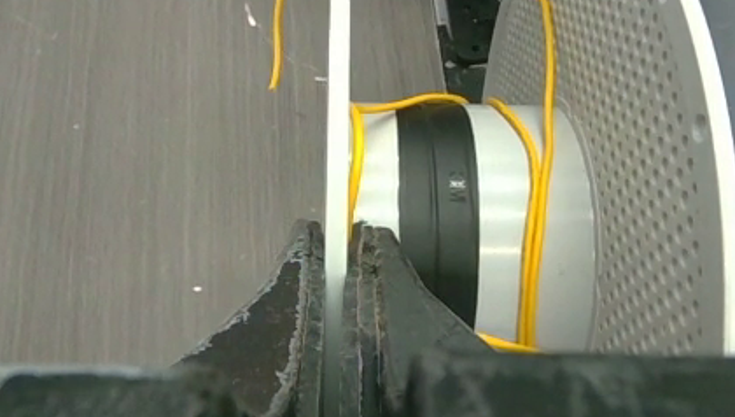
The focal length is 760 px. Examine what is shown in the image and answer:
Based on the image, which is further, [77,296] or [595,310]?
[77,296]

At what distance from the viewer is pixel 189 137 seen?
0.579 m

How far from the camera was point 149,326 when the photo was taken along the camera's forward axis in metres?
0.521

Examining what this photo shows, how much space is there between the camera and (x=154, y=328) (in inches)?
20.45

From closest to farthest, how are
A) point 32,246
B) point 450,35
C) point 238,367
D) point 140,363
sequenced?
1. point 238,367
2. point 140,363
3. point 32,246
4. point 450,35

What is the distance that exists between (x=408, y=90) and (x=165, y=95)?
193 millimetres

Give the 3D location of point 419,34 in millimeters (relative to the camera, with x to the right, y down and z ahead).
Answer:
(42, -141, 604)

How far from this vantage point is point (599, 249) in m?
0.164

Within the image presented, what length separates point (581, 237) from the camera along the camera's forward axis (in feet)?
0.553

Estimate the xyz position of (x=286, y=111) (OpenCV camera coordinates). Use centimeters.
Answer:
(-6.3, -7.6, 58.3)

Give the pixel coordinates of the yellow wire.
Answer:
[550,81]

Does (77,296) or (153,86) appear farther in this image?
(153,86)

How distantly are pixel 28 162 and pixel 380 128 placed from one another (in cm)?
47.6

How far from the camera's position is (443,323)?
94 millimetres

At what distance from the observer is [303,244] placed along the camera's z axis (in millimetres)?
128

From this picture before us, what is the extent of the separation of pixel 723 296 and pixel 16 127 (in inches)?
23.10

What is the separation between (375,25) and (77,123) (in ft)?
0.822

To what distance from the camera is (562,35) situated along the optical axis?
0.189 meters
